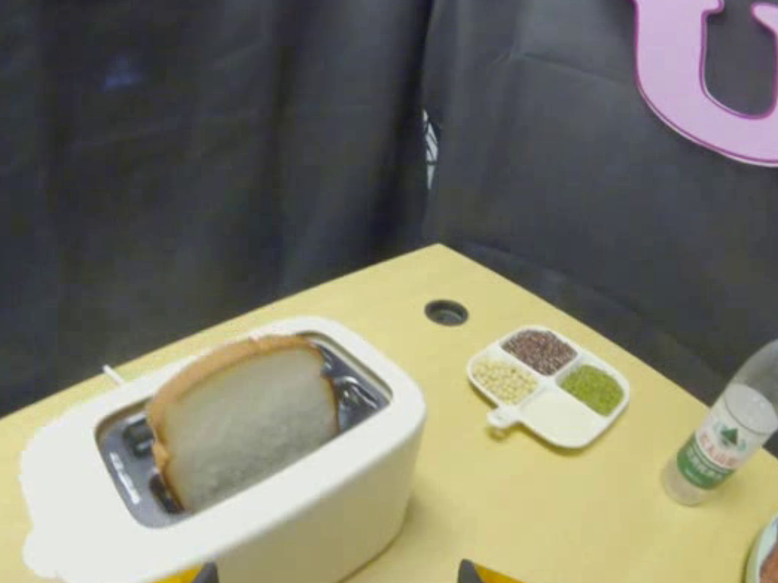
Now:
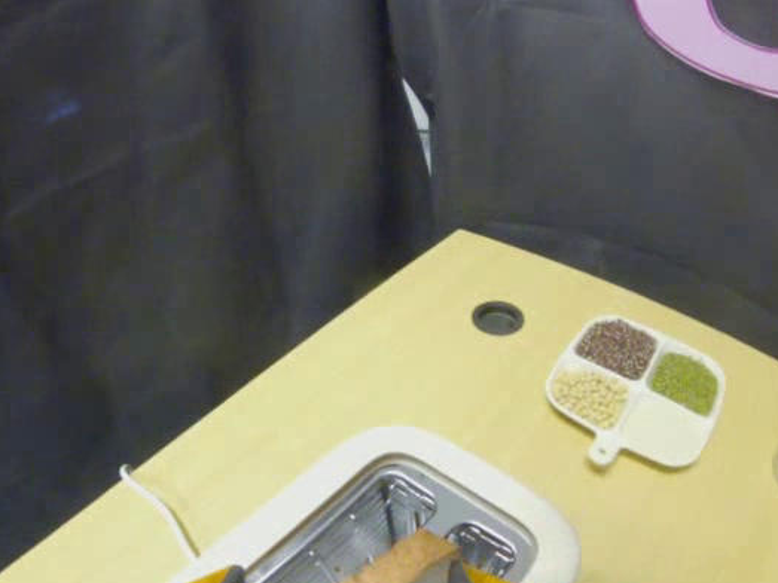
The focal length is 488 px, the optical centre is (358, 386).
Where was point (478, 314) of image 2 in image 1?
[431, 307]
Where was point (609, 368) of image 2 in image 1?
[526, 363]
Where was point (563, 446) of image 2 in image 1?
[469, 413]
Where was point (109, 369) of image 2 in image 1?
[110, 300]
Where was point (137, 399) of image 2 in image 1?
[126, 332]
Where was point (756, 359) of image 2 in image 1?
[668, 387]
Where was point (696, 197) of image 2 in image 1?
[649, 242]
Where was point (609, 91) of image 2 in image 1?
[593, 142]
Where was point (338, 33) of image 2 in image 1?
[381, 57]
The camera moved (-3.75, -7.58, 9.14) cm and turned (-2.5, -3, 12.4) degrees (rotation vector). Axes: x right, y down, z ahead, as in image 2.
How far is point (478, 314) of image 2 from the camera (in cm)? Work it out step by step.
In image 1: (431, 307)
Lens distortion: too large to triangulate
Depth: about 53.6 cm
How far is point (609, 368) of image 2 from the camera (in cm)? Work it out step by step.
In image 1: (526, 363)
Lens distortion: too large to triangulate
Depth: about 42.2 cm
